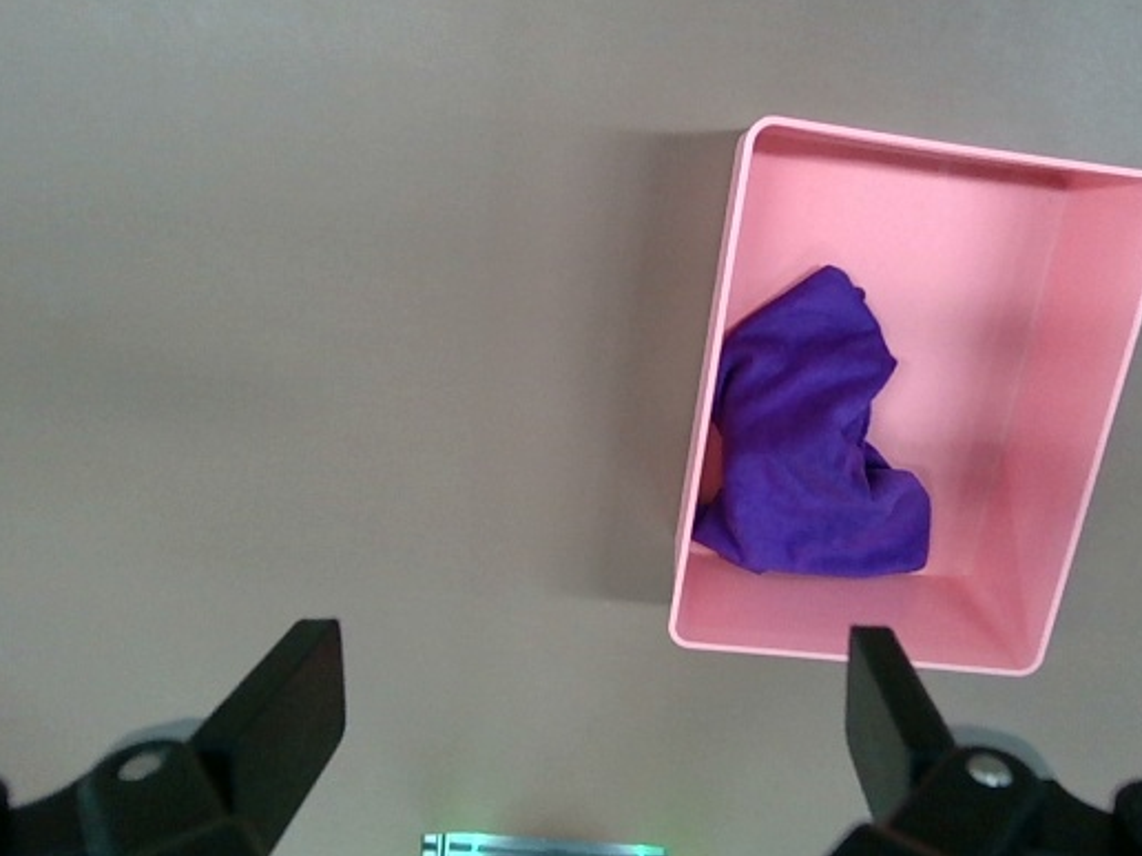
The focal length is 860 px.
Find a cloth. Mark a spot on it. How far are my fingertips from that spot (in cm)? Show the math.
Where the fingertips would meet: pixel (604, 642), depth ≈ 16.4 cm
Cloth: pixel (808, 441), depth ≈ 54.8 cm
Forward = object depth - fingertip depth = 54.8 - 16.4 = 38.4 cm
Right of the fingertips ≈ 10.6 cm
Down from the fingertips ≈ 1.1 cm
Straight-line distance = sqrt(forward^2 + right^2 + down^2) = sqrt(38.4^2 + 10.6^2 + 1.1^2) = 39.9 cm
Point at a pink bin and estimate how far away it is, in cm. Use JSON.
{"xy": [1078, 441], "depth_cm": 52.7}
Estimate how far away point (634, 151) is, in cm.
54.6
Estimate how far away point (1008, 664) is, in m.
0.548
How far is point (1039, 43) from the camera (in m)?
0.539
